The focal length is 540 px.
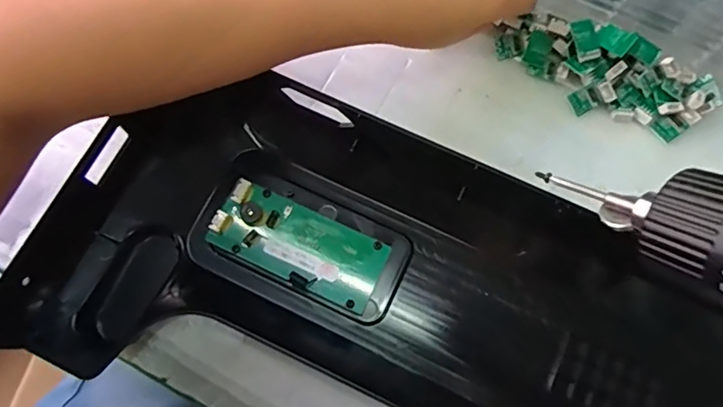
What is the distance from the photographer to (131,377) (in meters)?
0.53

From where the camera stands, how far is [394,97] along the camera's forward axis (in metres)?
0.38

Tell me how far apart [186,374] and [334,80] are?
217mm

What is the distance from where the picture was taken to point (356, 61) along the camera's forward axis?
1.247 ft

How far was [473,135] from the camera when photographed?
375 mm

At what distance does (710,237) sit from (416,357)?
0.736 feet

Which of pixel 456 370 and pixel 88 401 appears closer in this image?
pixel 456 370

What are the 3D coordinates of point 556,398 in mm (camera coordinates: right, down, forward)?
(116, 117, 322)

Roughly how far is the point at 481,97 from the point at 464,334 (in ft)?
0.54

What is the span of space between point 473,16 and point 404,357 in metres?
0.21

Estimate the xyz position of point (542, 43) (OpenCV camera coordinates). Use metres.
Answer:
(0.127, -0.112, 0.379)

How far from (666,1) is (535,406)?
0.28 metres

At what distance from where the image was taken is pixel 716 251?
13.3 cm

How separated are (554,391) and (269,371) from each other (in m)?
0.17

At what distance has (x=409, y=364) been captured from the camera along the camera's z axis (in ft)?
1.09

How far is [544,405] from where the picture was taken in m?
0.32

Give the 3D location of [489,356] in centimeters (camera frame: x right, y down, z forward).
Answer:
(7.9, 9.5, 33.4)

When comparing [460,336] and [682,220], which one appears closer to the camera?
[682,220]

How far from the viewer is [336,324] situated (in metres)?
0.33

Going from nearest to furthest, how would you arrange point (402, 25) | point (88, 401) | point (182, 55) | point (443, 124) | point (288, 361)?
point (182, 55) → point (402, 25) → point (288, 361) → point (443, 124) → point (88, 401)

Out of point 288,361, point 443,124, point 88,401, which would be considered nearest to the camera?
point 288,361

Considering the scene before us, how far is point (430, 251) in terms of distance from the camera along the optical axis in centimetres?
34.9
